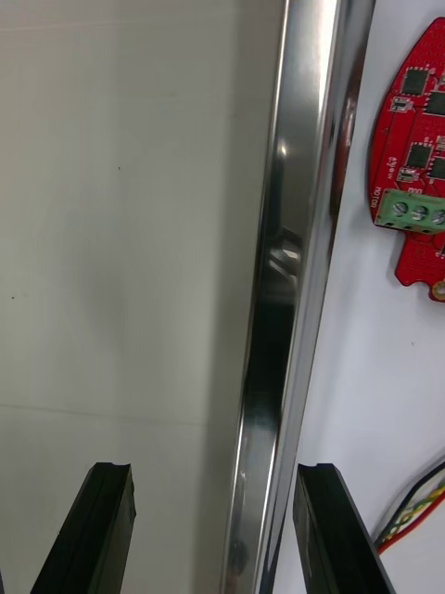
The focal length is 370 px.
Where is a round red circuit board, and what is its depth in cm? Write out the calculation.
Location: (421, 139)
Edges: (406, 57), (406, 286)
Size in the image = 286 - 57 = 229 px
Physical size ≈ 6.3 cm
Depth = focal length * physical size / size in the image = 370 * 6.3 / 229 = 10.2 cm
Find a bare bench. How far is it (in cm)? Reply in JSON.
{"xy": [120, 231], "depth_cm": 11.9}
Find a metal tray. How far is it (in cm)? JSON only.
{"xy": [278, 278], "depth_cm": 8.6}
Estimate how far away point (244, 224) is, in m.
0.12
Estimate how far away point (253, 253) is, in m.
0.12
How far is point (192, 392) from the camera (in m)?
0.14
